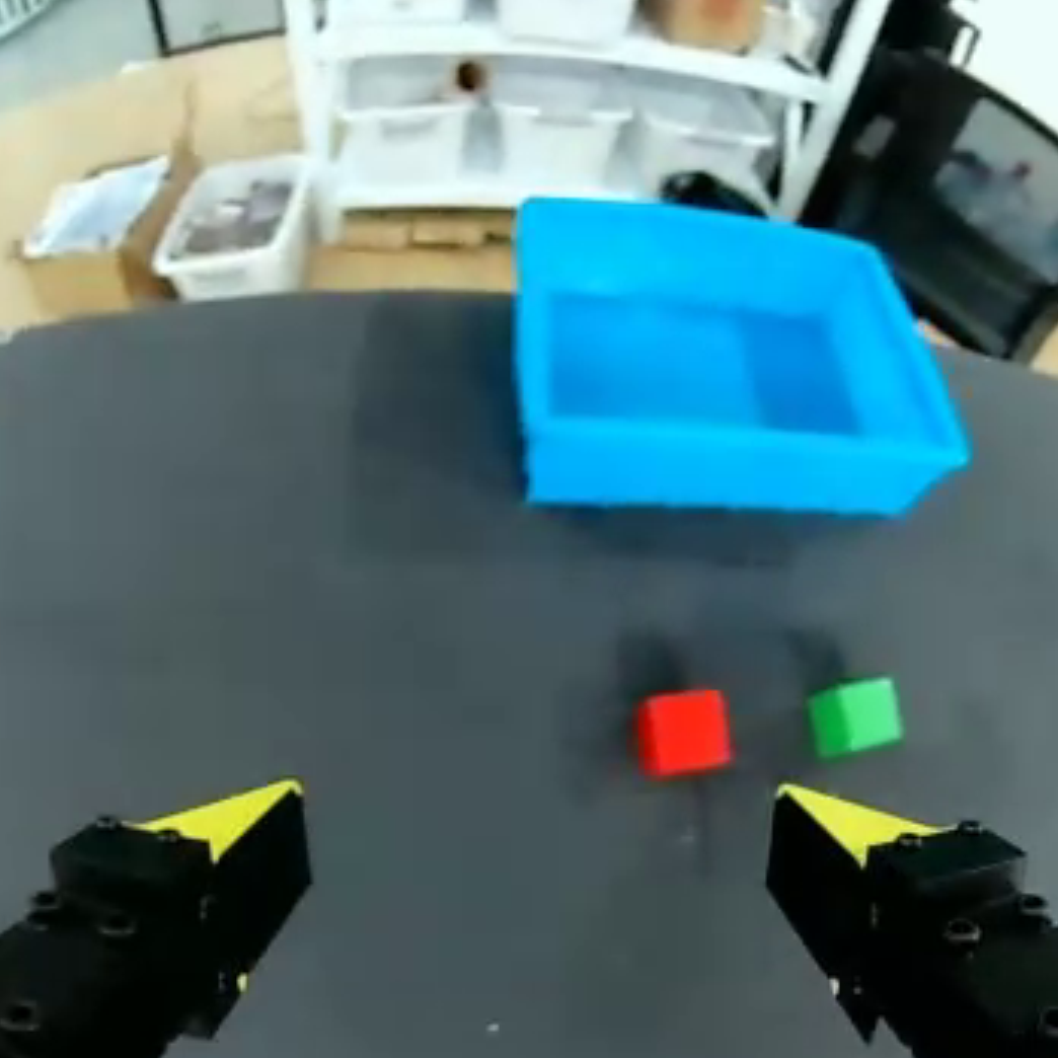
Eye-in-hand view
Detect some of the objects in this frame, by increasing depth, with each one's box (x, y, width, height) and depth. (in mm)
red cube: [638, 690, 92, 88]; 249 mm
green cube: [809, 678, 94, 82]; 258 mm
blue plastic bin: [517, 201, 453, 316]; 366 mm
cardboard box: [18, 137, 183, 179]; 1008 mm
clear plastic storage box: [341, 58, 136, 127]; 1102 mm
clear plastic storage box: [489, 61, 143, 131]; 1137 mm
clear plastic storage box: [152, 155, 158, 146]; 1222 mm
clear plastic storage box: [632, 76, 143, 116]; 1251 mm

